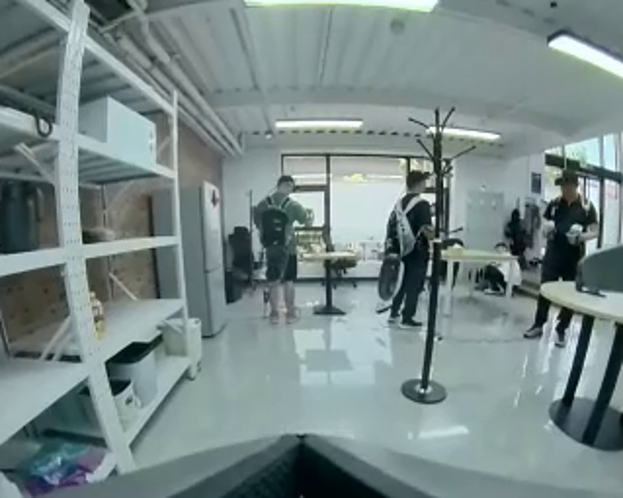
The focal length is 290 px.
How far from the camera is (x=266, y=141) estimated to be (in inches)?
197.70

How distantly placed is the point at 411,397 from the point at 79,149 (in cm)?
199.8

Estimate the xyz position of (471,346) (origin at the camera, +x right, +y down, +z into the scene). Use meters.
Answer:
(1.415, 0.811, 2.317)

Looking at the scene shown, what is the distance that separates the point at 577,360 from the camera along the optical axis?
1.302 meters

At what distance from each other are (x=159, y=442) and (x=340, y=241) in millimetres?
4290

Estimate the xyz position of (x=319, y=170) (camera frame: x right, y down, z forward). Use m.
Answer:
(0.134, -1.328, 5.048)

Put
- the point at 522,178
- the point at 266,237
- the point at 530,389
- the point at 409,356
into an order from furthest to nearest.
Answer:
the point at 522,178, the point at 266,237, the point at 409,356, the point at 530,389

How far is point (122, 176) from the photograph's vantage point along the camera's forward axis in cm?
157.4

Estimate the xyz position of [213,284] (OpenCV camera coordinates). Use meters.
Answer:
(-0.925, 0.317, 2.703)

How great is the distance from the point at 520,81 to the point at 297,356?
12.671 feet

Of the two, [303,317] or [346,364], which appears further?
[303,317]

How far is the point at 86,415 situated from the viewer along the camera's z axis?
953 mm

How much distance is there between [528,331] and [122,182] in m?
3.698

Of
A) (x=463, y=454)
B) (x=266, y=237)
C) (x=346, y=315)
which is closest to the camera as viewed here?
(x=463, y=454)

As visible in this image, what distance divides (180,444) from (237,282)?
331.8 centimetres

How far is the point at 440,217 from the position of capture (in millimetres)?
1560

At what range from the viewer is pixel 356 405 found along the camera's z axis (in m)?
1.512

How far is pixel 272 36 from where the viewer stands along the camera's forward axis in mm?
2510

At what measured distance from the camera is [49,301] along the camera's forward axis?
1281 millimetres

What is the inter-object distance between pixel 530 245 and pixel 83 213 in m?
6.845

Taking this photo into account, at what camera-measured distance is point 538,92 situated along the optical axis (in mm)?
3092

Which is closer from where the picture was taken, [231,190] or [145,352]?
[145,352]

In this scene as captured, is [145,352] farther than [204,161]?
No
